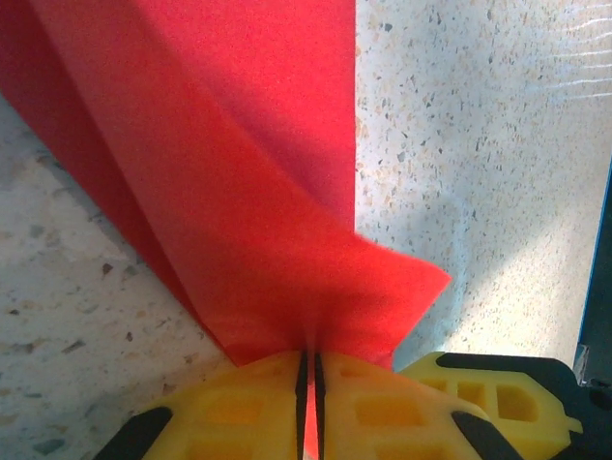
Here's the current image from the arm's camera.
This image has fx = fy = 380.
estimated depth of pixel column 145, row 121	6.3 cm
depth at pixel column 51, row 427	6.4 cm
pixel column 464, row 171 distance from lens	16.2 cm
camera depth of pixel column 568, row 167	29.6 cm
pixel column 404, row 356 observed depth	15.2 cm
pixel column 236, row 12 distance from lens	7.3 cm
